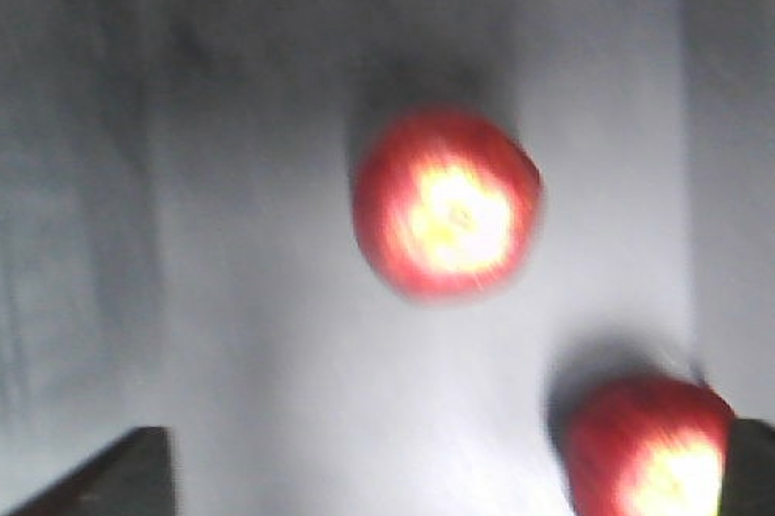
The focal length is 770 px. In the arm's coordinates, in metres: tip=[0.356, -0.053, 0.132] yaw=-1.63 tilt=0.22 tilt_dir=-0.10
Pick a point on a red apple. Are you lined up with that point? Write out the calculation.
Red apple: at (449, 189)
Going straight down, the gripper lands at: (436, 300)
Gap right in the picture ≈ 0.004 m
Gap up in the picture ≈ 0.039 m
Picture right, in the arm's axes = (cos(yaw), sin(yaw)) = (cos(-1.63), sin(-1.63)) = (-0.059, -0.998)
Picture up, in the arm's axes = (-sin(yaw), cos(yaw)) = (0.998, -0.059)
Move = gap right * picture right + gap up * picture up = 0.004 * (-0.059, -0.998) + 0.039 * (0.998, -0.059) = (0.039, -0.006) m
Target = tip + move = (0.356, -0.053) + (0.039, -0.006) = (0.395, -0.059) m
Length of the move = sqrt(0.039^2 + (-0.006)^2) = 0.039 m
Lined up (within 0.02 m)? 0.039 >= 0.02, so no
